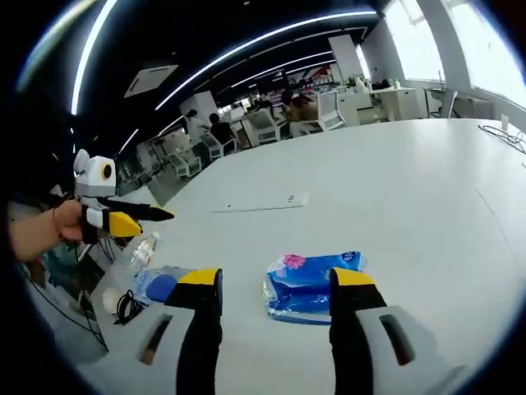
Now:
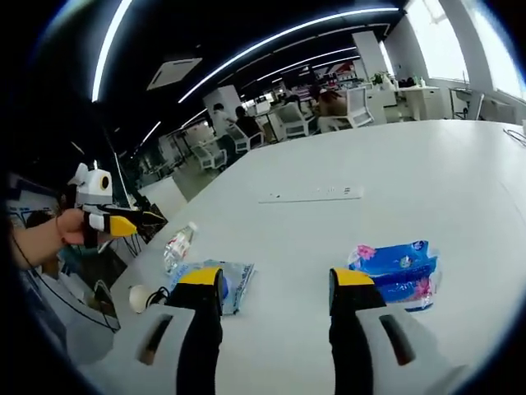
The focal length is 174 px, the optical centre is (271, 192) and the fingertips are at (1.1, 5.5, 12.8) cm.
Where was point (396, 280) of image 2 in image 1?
[317, 291]
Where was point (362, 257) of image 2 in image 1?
[288, 267]
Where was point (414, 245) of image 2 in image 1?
[344, 256]
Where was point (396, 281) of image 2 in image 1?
[318, 293]
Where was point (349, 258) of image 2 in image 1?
[270, 267]
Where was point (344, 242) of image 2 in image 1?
[280, 250]
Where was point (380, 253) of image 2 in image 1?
[309, 263]
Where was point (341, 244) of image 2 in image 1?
[276, 253]
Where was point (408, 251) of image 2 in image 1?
[336, 262]
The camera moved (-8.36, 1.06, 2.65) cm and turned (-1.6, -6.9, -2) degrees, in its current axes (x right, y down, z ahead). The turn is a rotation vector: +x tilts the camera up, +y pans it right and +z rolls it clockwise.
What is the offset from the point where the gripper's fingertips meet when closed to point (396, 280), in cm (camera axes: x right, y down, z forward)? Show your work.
Match in image 1: (317, 291)
Lens distortion: too large to triangulate
Depth by eye ≈ 15.9 cm
Right of the camera ≈ 16.1 cm
Down from the camera ≈ 11.3 cm
From the fingertips = (right, down, depth) - fingertips = (16.1, 11.3, 15.9) - (1.1, 5.5, 12.8) = (15.0, 5.8, 3.1) cm
Would the fingertips close on that exact spot? no
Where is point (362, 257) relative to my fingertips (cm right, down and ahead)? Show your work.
Match in image 1: (288, 267)
Lens distortion: too large to triangulate
Depth by eye ≈ 22.5 cm
Right of the camera ≈ 13.8 cm
Down from the camera ≈ 10.0 cm
From the fingertips = (right, down, depth) - fingertips = (13.8, 10.0, 22.5) - (1.1, 5.5, 12.8) = (12.7, 4.5, 9.7) cm
Would the fingertips close on that exact spot? no
